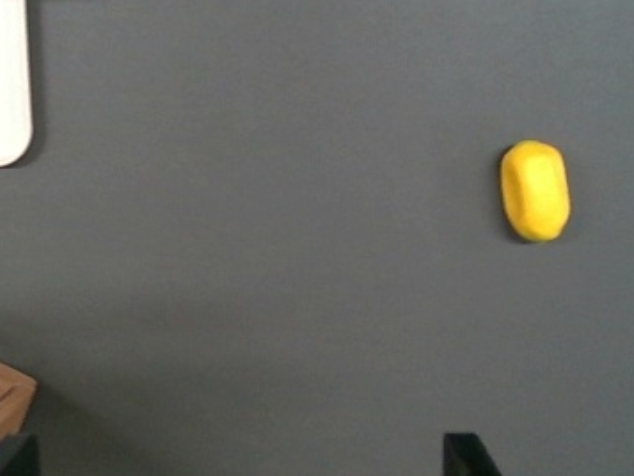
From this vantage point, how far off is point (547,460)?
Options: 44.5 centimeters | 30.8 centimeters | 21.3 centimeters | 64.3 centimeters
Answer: 64.3 centimeters
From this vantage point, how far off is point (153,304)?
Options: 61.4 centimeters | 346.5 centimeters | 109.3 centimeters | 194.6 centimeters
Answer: 61.4 centimeters
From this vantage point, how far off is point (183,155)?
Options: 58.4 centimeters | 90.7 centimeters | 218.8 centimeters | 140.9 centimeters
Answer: 58.4 centimeters
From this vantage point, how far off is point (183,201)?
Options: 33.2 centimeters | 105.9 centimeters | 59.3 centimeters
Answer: 59.3 centimeters
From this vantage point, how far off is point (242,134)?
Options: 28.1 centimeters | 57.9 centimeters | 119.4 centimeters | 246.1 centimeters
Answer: 57.9 centimeters
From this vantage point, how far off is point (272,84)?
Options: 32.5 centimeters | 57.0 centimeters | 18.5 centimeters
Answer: 57.0 centimeters
